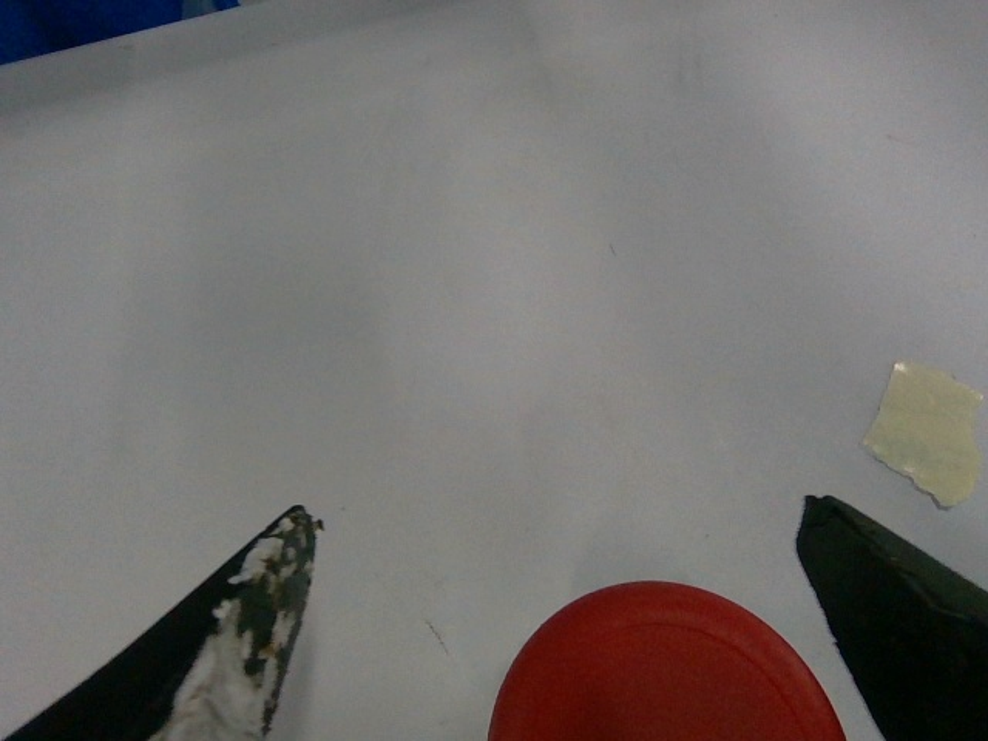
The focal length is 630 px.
Project the fingertip-to-tape scrap at <928, 433> vector onto the approach axis: how long is it, in centimeters?
=> ~5.1 centimetres
I need to line up with the tape scrap at <928, 433>. How far sideways, in centimeters?
=> right: 9.4 centimetres
